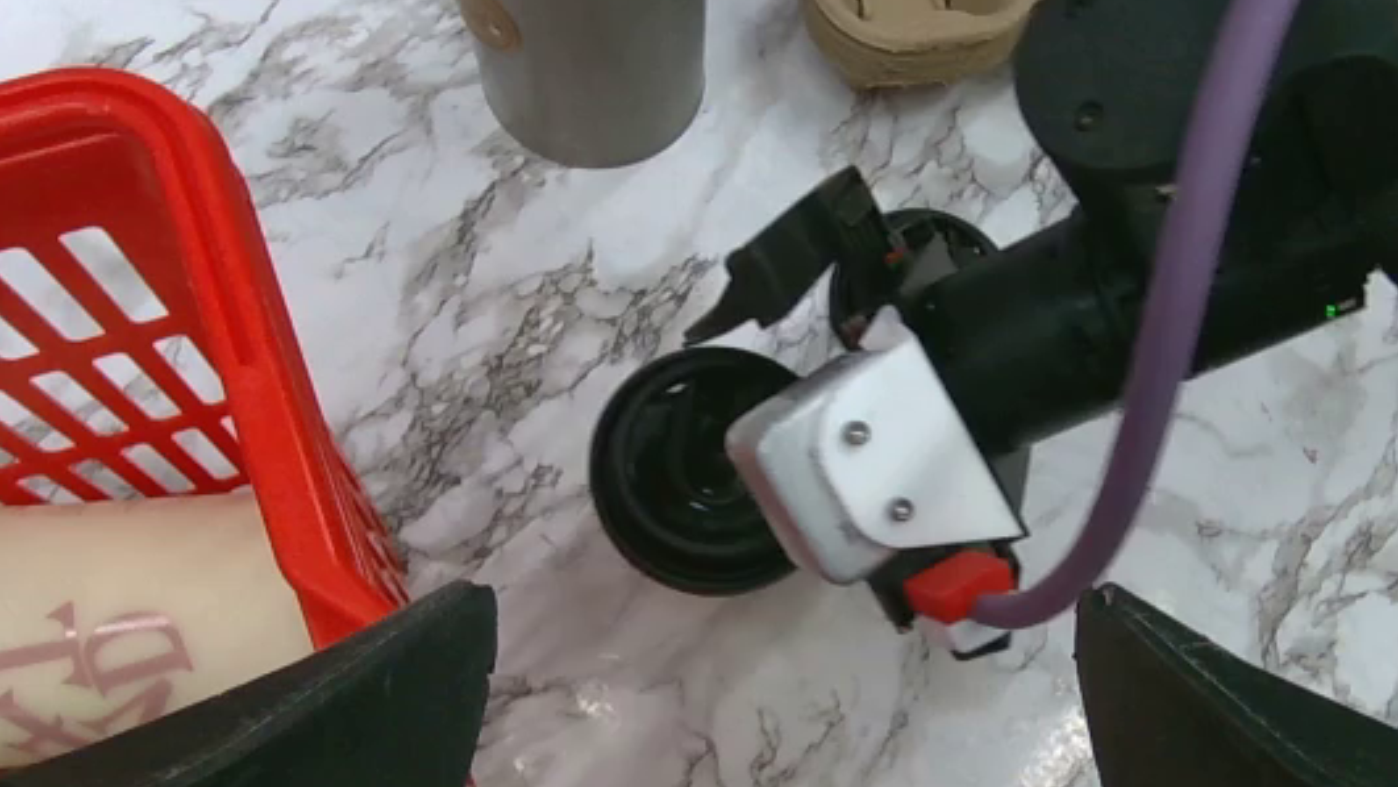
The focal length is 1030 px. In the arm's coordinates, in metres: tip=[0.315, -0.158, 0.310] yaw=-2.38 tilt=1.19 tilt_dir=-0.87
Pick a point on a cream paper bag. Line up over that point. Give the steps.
Cream paper bag: at (119, 609)
Spot straight below the gripper: (716, 739)
Gap right in the picture ≈ -0.170 m
Gap up in the picture ≈ 0.025 m
Picture right, in the arm's axes = (cos(yaw), sin(yaw)) = (cos(-2.38), sin(-2.38)) = (-0.724, -0.690)
Picture up, in the arm's axes = (-sin(yaw), cos(yaw)) = (0.690, -0.724)
Move = gap right × picture right + gap up × picture up = -0.170 × (-0.724, -0.690) + 0.025 × (0.690, -0.724) = (0.140, 0.099) m
Target = tip + move = (0.315, -0.158) + (0.140, 0.099) = (0.455, -0.059) m
Distance to move = √(0.140² + 0.099²) = 0.171 m
Lined up already (within 0.02 m)? 0.171 ≥ 0.02, so no
